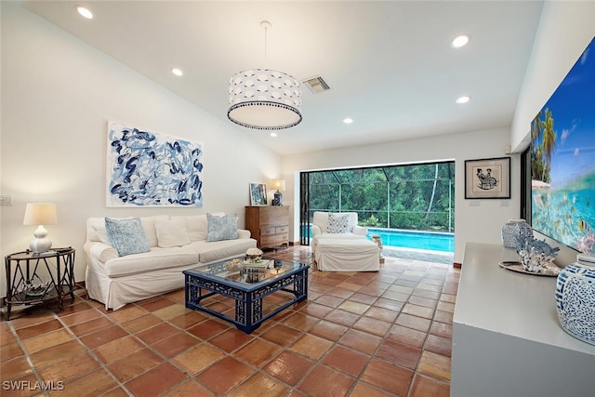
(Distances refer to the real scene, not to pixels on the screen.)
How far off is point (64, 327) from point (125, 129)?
105 inches

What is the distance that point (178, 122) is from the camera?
447 cm

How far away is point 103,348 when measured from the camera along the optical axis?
6.73ft

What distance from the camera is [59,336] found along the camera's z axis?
2223 mm

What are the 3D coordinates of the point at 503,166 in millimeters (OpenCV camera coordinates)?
(3349, -514, 4164)

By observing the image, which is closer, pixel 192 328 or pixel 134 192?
pixel 192 328

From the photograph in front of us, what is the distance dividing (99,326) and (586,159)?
12.1 ft

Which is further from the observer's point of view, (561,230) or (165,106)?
(165,106)

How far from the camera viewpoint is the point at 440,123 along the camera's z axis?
4.29m

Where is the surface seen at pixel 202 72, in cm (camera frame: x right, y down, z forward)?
(-137, -181, 369)

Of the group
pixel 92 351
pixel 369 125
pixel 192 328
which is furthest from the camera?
pixel 369 125

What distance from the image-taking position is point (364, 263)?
13.8 feet

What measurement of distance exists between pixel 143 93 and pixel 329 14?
313cm

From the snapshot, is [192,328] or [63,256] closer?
[192,328]

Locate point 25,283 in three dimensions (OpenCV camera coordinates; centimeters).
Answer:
(-306, 95, 288)

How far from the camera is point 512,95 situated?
3.32 meters

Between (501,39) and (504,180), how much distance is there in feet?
8.21

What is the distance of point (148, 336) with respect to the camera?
2.24 metres

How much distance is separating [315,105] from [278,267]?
2647 millimetres

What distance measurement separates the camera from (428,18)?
2350mm

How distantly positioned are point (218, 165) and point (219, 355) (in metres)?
3.86

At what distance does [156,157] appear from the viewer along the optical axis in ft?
13.6

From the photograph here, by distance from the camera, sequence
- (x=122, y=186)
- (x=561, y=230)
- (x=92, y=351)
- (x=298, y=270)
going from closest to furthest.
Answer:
1. (x=561, y=230)
2. (x=92, y=351)
3. (x=298, y=270)
4. (x=122, y=186)
